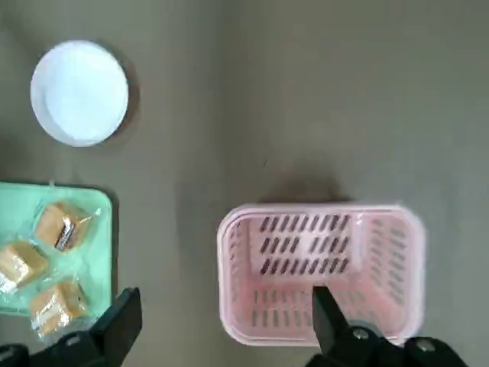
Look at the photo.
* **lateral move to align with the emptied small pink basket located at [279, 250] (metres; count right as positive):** +0.070
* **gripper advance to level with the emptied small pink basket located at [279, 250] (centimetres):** 38.6
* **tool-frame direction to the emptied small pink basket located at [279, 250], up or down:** down
